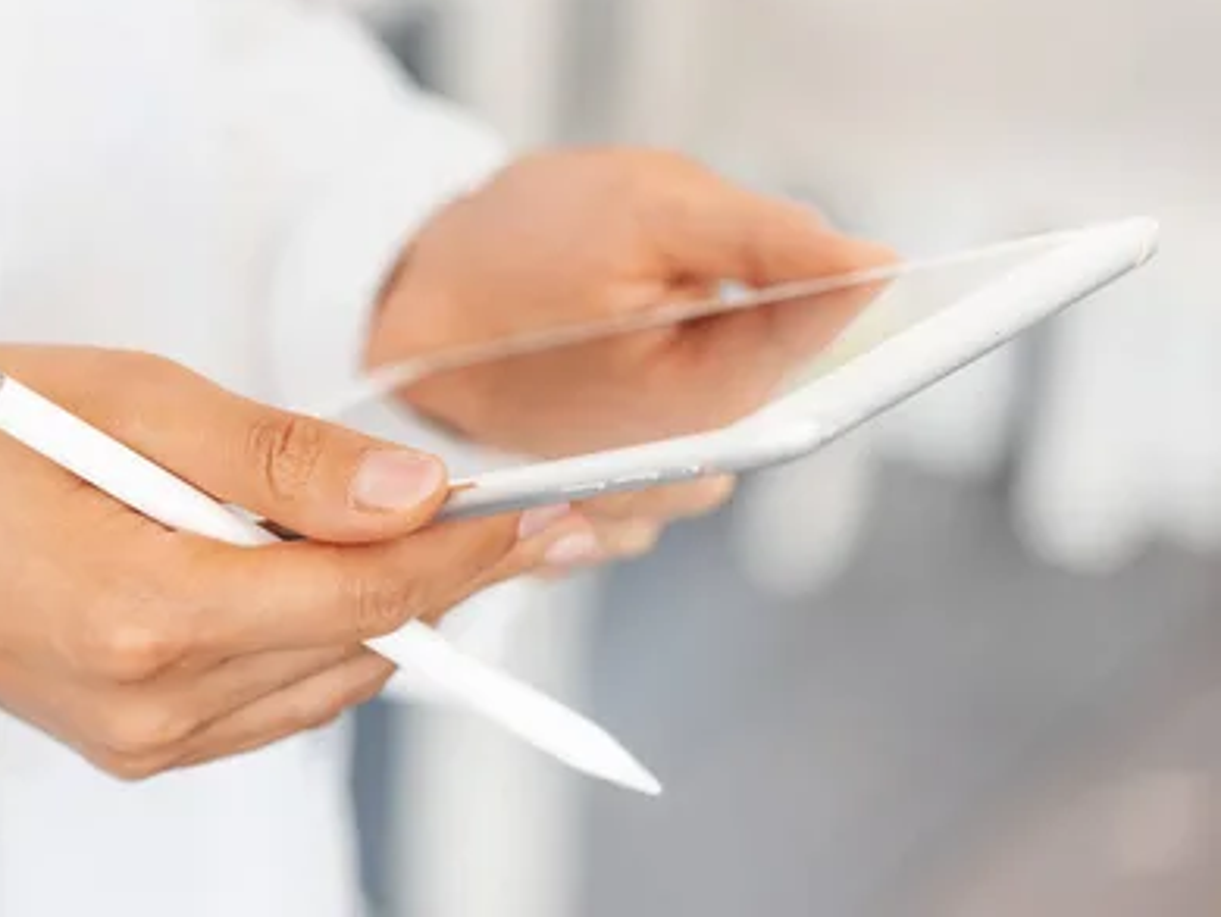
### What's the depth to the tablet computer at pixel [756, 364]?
Approximately 27.3 inches

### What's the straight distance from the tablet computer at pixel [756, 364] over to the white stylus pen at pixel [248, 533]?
Approximately 4.3 inches

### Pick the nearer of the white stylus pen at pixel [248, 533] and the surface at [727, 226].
The white stylus pen at pixel [248, 533]

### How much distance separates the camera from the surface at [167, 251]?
Approximately 33.6 inches

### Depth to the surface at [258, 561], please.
Approximately 25.4 inches

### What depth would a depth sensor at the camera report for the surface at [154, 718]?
Approximately 26.6 inches

